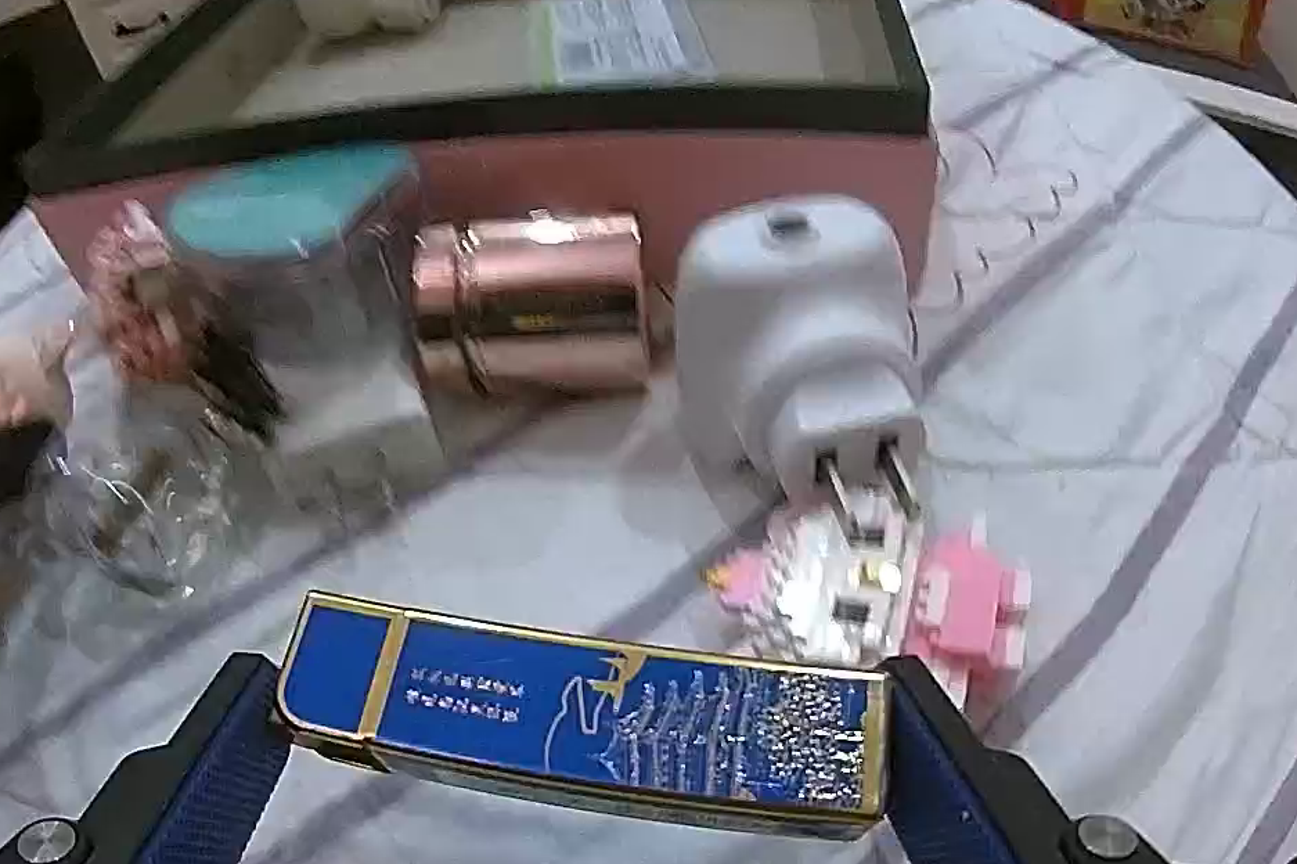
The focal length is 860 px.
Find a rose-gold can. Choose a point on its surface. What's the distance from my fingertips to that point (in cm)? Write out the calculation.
Where the fingertips would meet: pixel (576, 679), depth ~ 12.9 cm
Rose-gold can: pixel (529, 306), depth ~ 18.4 cm
Forward = object depth - fingertip depth = 18.4 - 12.9 = 5.5 cm
Right of the fingertips ~ -1.0 cm
Down from the fingertips ~ -6.6 cm
Total distance = sqrt(forward**2 + right**2 + down**2) = sqrt(5.5**2 + (-1.0)**2 + (-6.6)**2) = 8.6 cm
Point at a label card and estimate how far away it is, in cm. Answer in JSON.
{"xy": [619, 28], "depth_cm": 25.7}
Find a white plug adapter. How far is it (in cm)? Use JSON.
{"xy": [795, 324], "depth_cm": 15.0}
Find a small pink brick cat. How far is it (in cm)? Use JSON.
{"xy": [878, 583], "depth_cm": 13.6}
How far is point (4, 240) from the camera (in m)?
0.322
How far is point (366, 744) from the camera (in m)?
0.097
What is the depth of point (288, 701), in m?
0.101
